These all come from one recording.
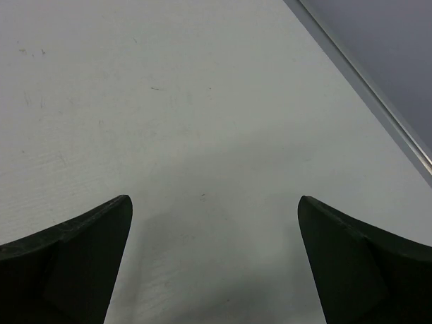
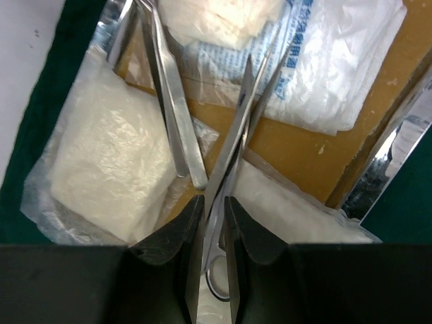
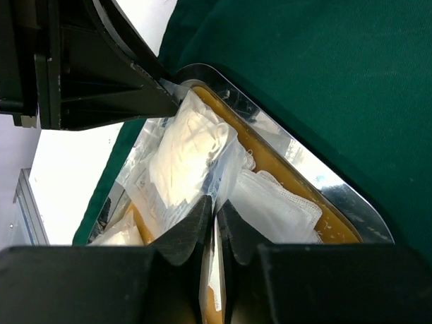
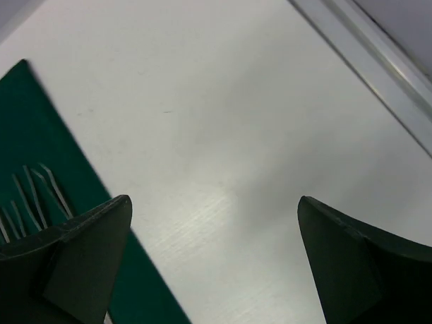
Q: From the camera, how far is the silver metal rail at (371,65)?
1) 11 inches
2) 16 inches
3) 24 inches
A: 1
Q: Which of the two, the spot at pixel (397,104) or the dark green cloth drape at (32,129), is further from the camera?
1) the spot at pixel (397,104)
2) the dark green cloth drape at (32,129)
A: 2
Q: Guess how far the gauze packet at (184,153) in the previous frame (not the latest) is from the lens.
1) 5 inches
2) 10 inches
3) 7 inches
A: 3
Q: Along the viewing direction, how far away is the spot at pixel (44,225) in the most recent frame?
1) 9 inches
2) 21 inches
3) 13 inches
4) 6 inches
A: 3
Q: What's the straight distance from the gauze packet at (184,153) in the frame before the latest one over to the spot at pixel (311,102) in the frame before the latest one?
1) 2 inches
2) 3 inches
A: 2
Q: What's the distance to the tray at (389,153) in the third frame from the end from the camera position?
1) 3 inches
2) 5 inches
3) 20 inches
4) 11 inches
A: 2
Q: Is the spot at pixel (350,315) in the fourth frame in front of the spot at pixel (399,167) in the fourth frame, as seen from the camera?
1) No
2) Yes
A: 2
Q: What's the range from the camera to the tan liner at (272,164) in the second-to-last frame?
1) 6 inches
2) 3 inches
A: 1
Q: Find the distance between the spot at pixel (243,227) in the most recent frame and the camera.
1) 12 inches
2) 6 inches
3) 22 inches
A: 1
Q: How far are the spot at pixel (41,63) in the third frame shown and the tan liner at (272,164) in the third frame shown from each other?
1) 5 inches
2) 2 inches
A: 1
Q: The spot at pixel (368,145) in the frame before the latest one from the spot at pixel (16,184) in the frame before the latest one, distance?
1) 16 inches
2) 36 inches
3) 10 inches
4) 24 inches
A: 4
